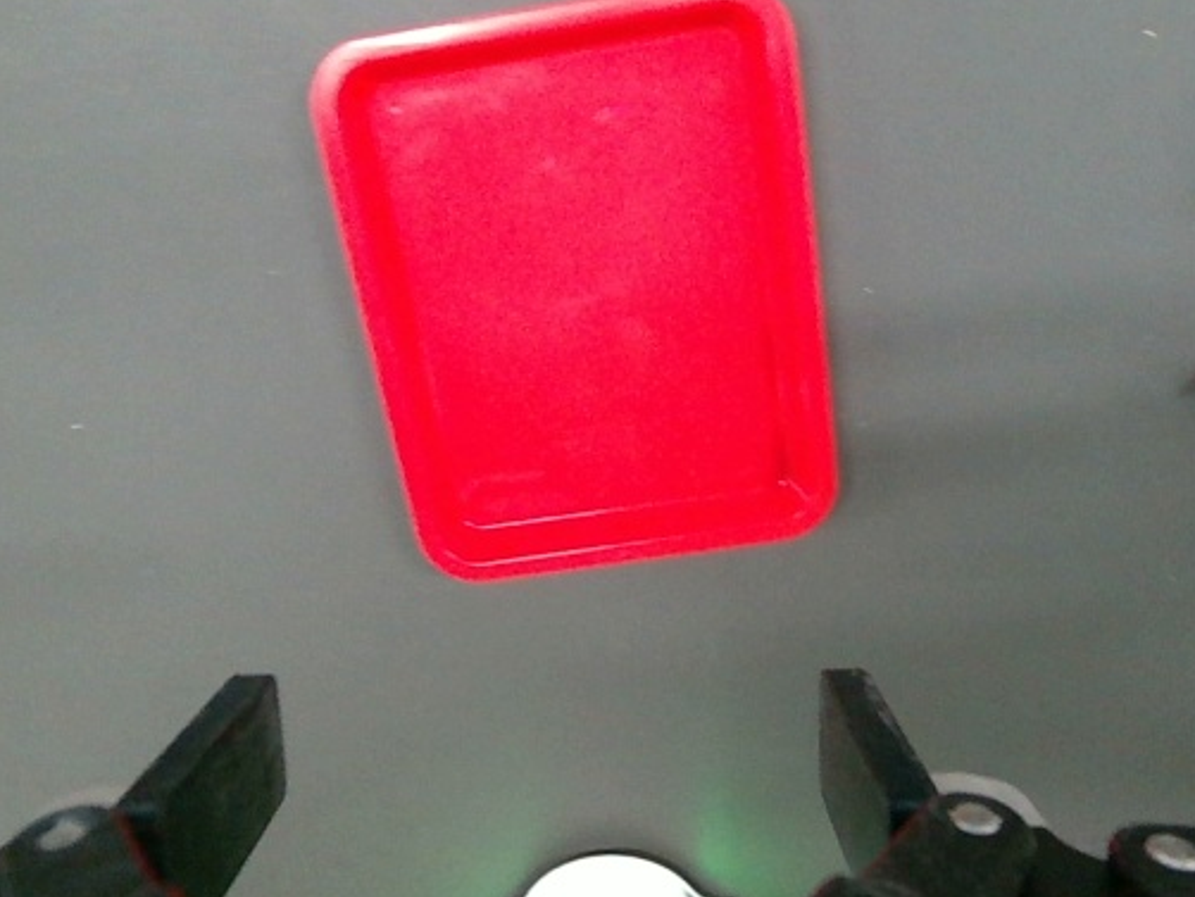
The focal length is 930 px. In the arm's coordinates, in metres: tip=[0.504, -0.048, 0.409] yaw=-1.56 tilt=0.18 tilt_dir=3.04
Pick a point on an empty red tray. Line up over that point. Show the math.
Empty red tray: at (579, 279)
Where the gripper would land: (607, 302)
Error right in the picture ≈ -0.017 m
Error up in the picture ≈ 0.014 m
Picture right, in the arm's axes = (cos(yaw), sin(yaw)) = (cos(-1.56), sin(-1.56)) = (0.011, -1.000)
Picture up, in the arm's axes = (-sin(yaw), cos(yaw)) = (1.000, 0.011)
Move = error right × picture right + error up × picture up = -0.017 × (0.011, -1.000) + 0.014 × (1.000, 0.011) = (0.014, 0.017) m
Goal = tip + move = (0.504, -0.048) + (0.014, 0.017) = (0.518, -0.031) m
Length of the move = √(0.014² + 0.017²) = 0.022 m
Already lined up (within 0.02 m)? 0.022 ≥ 0.02, so no
